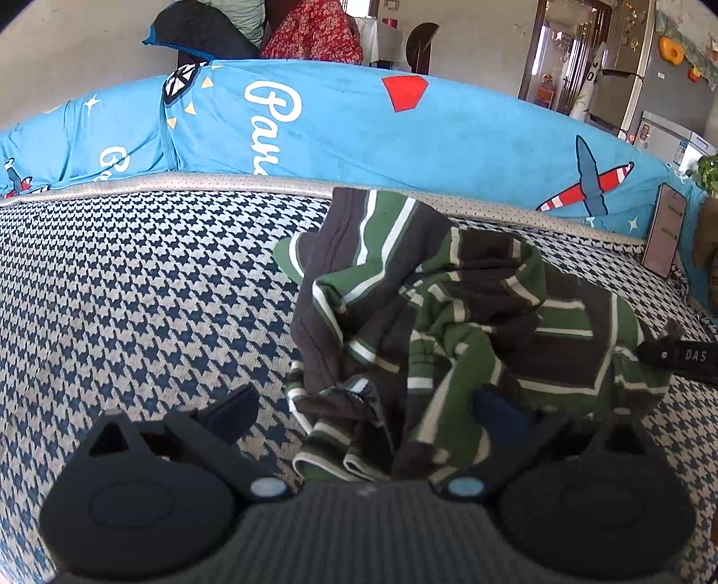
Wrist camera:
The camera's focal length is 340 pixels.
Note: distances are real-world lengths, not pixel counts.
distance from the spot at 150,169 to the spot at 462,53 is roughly 364 cm
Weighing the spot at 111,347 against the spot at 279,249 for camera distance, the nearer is the spot at 111,347.
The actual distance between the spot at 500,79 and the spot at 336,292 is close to 385 cm.
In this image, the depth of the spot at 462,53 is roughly 268 cm.
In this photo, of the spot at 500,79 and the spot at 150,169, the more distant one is the spot at 500,79.
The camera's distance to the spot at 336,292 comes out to 22 cm.
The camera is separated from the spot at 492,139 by 39 cm.
